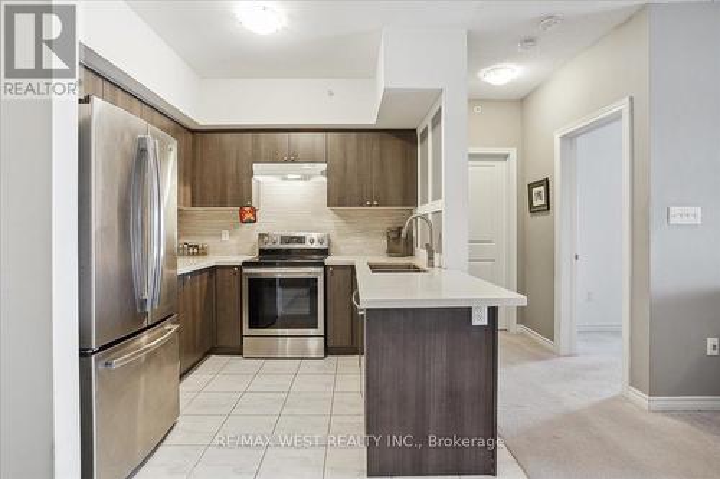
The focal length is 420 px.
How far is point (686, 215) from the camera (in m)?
2.736
